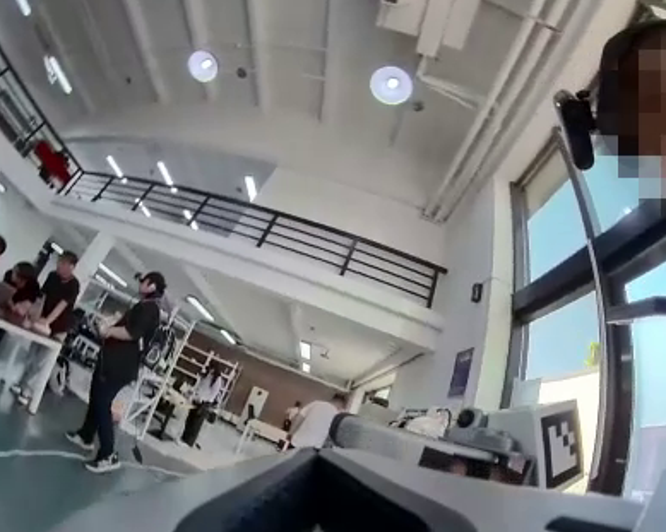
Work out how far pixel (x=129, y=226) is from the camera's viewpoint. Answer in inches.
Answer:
About 148.9 in.
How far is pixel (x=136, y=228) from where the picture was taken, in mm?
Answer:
That's 3779 mm.
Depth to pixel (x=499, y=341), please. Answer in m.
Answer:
The camera is 2.228 m from pixel (x=499, y=341).
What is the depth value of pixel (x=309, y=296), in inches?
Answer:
Pixel (x=309, y=296) sits about 140.2 in away.
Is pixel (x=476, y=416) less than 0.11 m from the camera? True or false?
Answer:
false
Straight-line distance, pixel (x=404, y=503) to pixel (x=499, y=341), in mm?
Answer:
About 2771 mm.
